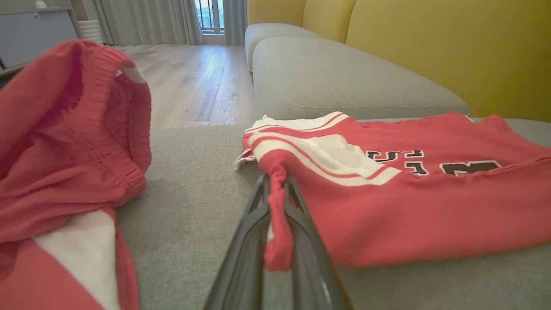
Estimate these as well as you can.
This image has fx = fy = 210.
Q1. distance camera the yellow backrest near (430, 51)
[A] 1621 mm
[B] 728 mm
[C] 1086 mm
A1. B

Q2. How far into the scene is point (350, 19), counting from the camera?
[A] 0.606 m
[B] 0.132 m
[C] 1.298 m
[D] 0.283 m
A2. C

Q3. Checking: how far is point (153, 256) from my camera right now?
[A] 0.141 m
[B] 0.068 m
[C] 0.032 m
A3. A

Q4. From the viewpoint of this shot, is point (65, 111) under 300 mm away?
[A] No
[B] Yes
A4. B

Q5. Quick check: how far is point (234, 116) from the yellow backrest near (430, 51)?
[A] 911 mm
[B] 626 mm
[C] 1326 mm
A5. A

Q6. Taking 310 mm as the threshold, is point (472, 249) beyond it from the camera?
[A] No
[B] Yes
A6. A

